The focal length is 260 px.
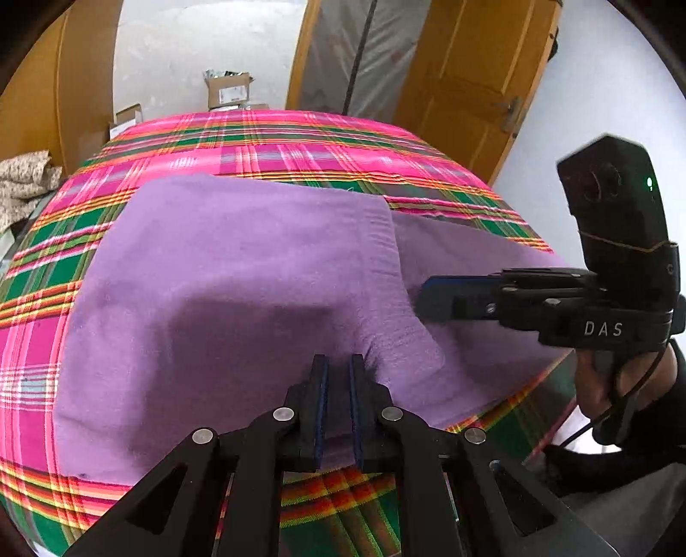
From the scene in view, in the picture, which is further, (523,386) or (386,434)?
(523,386)

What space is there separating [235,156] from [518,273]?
0.34 metres

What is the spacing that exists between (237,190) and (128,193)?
16.4cm

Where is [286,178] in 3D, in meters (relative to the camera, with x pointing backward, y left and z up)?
(-0.273, 0.062, 0.132)

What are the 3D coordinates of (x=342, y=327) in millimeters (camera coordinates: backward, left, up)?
(-130, -1, -16)

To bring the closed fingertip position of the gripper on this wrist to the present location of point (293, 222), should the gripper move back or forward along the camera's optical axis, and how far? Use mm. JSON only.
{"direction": "forward", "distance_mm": 36}

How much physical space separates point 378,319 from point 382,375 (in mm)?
30

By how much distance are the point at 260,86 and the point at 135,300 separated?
138.8cm

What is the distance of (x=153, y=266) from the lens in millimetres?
126

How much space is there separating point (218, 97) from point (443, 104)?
1168 millimetres

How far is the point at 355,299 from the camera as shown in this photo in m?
0.14

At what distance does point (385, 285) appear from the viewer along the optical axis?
0.488 feet

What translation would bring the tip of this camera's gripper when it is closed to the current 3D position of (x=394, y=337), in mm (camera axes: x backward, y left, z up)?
(1, -27, 13)

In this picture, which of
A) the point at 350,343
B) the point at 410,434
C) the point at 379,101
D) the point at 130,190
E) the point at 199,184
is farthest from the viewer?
the point at 379,101

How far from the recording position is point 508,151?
0.83 m

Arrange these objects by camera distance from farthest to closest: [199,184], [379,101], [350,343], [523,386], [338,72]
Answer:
1. [379,101]
2. [338,72]
3. [199,184]
4. [523,386]
5. [350,343]

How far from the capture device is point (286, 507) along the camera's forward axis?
0.09 m

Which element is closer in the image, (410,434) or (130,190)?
(410,434)

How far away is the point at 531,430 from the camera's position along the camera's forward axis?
129 millimetres

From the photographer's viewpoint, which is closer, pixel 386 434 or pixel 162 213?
pixel 386 434

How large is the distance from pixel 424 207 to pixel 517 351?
0.20 m

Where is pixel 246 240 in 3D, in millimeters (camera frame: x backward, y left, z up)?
(-150, 57, 33)

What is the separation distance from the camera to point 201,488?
0.145 ft

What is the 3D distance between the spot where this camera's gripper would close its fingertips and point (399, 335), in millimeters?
33

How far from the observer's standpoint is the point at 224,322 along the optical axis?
117 millimetres

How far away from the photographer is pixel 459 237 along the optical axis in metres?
0.24

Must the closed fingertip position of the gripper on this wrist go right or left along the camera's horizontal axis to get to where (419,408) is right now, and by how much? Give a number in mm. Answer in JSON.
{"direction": "right", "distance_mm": 40}
